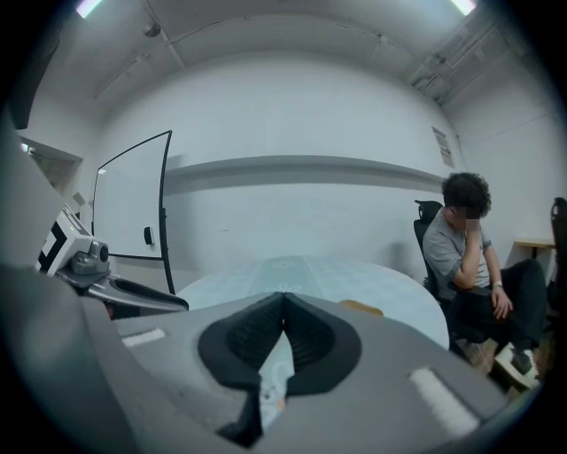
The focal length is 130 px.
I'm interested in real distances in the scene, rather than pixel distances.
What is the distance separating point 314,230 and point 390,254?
0.827 m

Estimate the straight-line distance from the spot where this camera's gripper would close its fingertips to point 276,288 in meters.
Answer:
0.470

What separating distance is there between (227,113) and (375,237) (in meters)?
1.657

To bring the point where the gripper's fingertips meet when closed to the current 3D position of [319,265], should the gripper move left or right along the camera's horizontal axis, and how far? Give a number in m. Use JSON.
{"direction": "right", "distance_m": 0.220}

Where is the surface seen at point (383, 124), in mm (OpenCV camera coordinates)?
(954, -985, 934)

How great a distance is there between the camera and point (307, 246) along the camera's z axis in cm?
105.2

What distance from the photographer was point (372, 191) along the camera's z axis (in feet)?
3.545

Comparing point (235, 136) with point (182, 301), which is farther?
point (235, 136)

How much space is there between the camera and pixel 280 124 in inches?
34.51

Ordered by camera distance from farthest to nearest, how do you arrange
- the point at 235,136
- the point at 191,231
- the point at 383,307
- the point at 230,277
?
1. the point at 191,231
2. the point at 235,136
3. the point at 230,277
4. the point at 383,307

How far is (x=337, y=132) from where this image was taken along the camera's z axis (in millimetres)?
902

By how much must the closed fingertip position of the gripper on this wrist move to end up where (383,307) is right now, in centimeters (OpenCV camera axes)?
(30.6, 19.3, 20.9)

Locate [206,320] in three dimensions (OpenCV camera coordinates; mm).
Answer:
(-39, 47, 53)

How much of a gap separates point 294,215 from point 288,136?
1.998ft

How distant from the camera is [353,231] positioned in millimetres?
1070

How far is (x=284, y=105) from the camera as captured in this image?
878 millimetres

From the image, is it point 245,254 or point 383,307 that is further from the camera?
point 245,254

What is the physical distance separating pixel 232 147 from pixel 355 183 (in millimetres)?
1045

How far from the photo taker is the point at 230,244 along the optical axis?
1.020 metres

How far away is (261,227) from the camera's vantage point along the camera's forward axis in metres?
1.031

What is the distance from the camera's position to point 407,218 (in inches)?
43.39

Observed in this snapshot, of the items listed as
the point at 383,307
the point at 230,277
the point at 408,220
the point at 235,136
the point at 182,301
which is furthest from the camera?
the point at 408,220

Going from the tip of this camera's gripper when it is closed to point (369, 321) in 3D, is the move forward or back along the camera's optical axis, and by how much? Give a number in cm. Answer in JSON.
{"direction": "back", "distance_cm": 5.2}

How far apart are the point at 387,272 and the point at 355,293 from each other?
0.929 feet

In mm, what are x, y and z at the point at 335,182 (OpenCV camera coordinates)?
(427, -371, 1060)

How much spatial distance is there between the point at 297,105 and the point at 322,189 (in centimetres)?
74.2

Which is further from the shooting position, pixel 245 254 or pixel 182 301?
pixel 245 254
